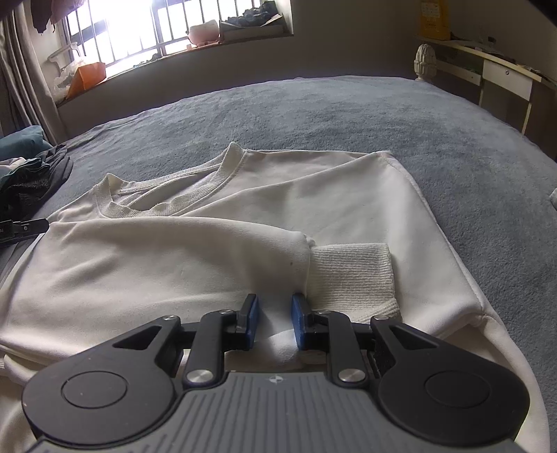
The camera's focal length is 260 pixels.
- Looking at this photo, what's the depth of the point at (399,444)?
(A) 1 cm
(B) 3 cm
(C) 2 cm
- B
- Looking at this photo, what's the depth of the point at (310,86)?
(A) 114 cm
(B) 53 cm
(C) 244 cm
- B
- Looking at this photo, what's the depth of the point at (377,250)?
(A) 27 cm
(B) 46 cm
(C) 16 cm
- C
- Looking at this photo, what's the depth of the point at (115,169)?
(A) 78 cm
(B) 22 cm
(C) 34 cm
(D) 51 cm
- C
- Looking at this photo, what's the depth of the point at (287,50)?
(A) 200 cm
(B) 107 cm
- B
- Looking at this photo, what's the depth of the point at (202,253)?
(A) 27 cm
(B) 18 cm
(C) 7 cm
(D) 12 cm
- B
